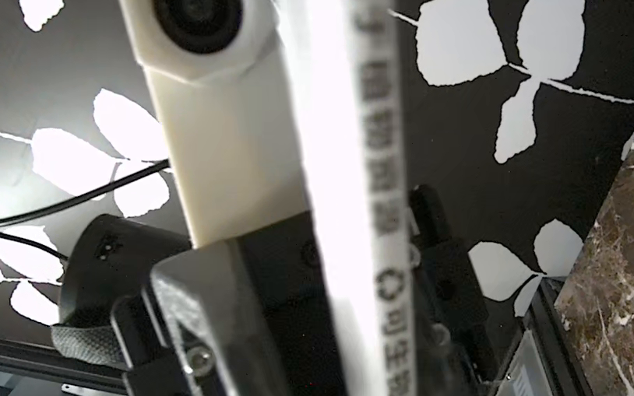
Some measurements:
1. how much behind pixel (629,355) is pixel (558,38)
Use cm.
approximately 11.8 centimetres
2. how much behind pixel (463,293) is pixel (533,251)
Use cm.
approximately 46.3 centimetres
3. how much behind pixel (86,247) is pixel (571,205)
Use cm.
approximately 36.5 centimetres
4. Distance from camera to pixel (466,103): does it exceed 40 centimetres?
yes
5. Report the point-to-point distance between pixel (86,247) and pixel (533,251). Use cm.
approximately 54.2 centimetres
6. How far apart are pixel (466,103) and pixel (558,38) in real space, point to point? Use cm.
approximately 10.9 centimetres
